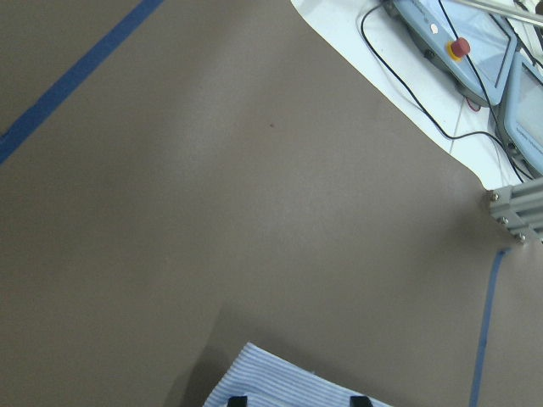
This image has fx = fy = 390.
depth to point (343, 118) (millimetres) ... 348
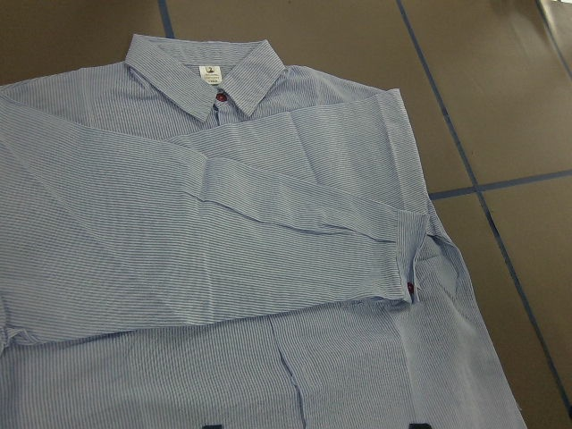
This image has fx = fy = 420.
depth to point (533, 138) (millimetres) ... 713
